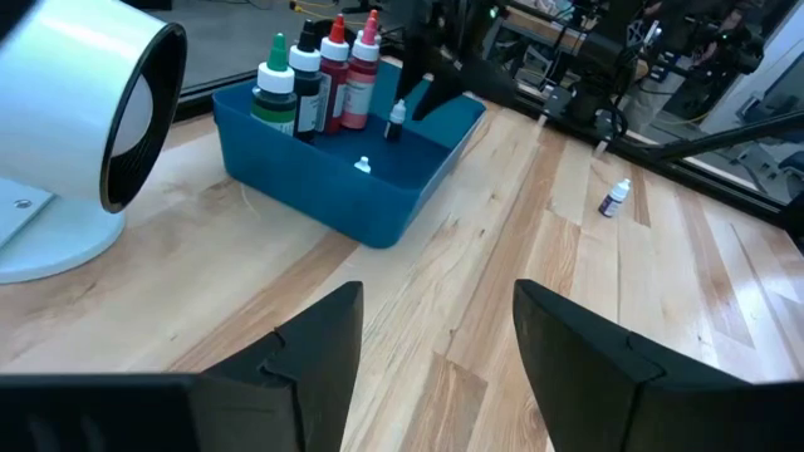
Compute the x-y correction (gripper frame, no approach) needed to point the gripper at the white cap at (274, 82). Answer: Aligning the claw with the white cap at (274, 82) in the tool frame takes 11.1 centimeters to the left and 5.6 centimeters up.
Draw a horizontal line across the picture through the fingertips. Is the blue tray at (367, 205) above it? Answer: Yes.
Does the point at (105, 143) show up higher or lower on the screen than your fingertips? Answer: The point at (105, 143) is higher in the image.
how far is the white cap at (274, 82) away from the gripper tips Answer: Close to 26.5 centimeters.
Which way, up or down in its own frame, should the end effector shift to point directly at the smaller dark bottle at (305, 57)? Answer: You'd move up.
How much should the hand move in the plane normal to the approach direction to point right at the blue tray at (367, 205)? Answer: You'd move 3.9 centimeters to the left and 3.2 centimeters down.
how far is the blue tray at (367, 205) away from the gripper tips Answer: Close to 20.5 centimeters.
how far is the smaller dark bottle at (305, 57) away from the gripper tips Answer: Close to 31.9 centimeters.
